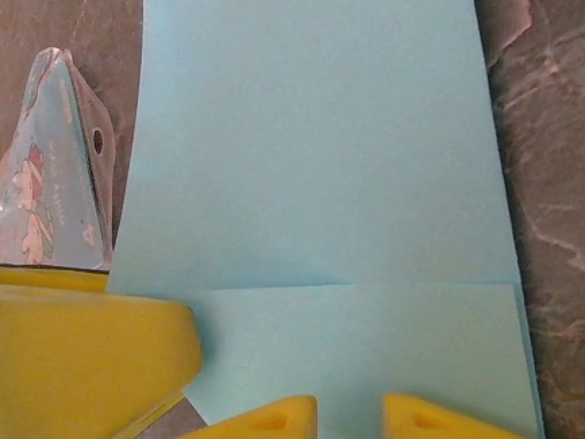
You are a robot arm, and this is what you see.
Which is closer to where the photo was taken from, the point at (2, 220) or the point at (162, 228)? point at (162, 228)
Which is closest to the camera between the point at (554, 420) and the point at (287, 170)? point at (554, 420)
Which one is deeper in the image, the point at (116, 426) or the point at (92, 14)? point at (92, 14)
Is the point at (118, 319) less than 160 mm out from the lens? yes
